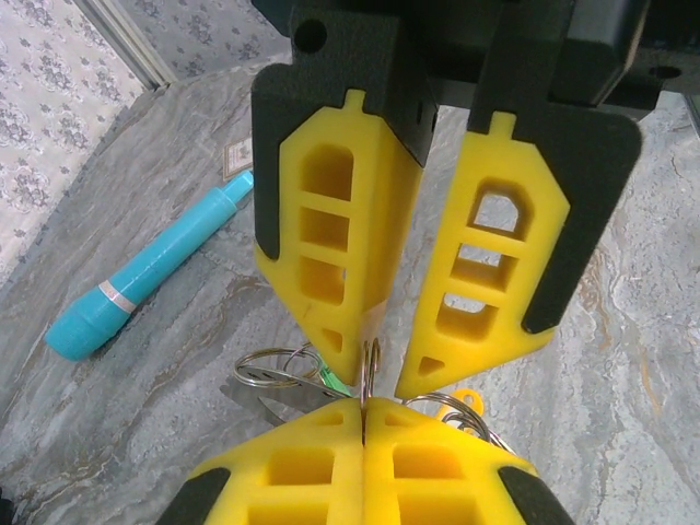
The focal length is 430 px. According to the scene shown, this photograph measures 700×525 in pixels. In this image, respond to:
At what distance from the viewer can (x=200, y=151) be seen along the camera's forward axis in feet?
1.746

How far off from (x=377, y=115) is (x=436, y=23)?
2.0 cm

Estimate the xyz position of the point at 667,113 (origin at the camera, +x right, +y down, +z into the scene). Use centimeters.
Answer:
(23.4, -11.2, 31.8)

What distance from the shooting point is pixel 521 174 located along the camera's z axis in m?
0.068

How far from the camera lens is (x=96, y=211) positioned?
0.542 metres

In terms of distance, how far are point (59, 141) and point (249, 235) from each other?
1.358 feet

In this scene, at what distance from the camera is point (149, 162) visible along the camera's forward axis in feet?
1.853

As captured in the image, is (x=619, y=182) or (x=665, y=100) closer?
(x=619, y=182)

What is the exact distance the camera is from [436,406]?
258 millimetres

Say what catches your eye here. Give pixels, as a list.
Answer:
- keyring (373,366)

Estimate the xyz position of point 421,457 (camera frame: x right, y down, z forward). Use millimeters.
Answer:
(11, 33, 72)

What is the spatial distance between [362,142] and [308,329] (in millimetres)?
44

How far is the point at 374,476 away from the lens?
0.062 meters

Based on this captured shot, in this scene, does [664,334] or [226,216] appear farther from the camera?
[226,216]

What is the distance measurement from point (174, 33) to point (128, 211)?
0.378 m

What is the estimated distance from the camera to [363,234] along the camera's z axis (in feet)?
0.268

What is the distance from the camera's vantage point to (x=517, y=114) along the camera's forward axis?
0.065m
